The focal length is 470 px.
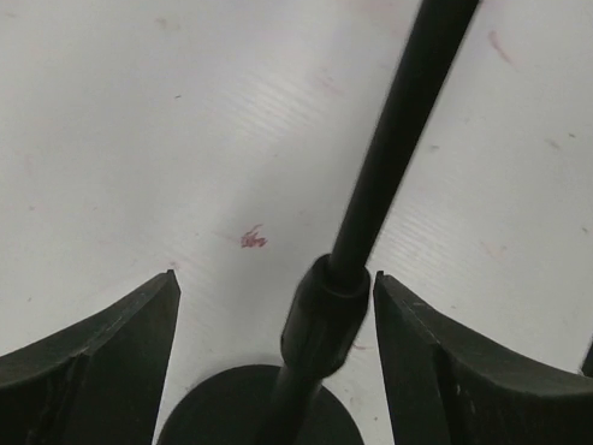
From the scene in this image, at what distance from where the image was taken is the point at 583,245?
33.0cm

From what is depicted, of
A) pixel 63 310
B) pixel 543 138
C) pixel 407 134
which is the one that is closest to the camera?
pixel 407 134

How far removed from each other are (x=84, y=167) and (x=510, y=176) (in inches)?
11.12

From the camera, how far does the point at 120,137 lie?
29.1 centimetres

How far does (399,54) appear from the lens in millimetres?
332

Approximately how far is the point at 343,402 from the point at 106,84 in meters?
0.246

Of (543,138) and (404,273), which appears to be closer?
(404,273)

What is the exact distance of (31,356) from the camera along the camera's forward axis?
0.084m

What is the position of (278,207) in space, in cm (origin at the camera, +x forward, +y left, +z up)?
(29.9, 1.1, 0.9)

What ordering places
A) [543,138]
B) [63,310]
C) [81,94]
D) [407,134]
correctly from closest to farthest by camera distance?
1. [407,134]
2. [63,310]
3. [81,94]
4. [543,138]

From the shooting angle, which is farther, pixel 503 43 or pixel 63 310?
pixel 503 43

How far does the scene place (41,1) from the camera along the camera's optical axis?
0.298 m

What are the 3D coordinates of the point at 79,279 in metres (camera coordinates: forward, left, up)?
(0.273, 0.126, -0.033)

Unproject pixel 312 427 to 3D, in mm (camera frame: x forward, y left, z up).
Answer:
(262, -9, -115)

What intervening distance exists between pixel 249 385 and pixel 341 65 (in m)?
0.216

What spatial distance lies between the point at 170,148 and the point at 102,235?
0.219ft

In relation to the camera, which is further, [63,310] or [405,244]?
[405,244]

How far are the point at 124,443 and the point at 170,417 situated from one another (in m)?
0.172

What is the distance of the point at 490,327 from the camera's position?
12.13 inches

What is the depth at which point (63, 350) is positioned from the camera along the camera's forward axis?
8.6 centimetres

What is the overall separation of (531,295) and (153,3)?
0.319 meters

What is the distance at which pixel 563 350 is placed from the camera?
314 mm

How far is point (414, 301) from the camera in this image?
11.8 cm
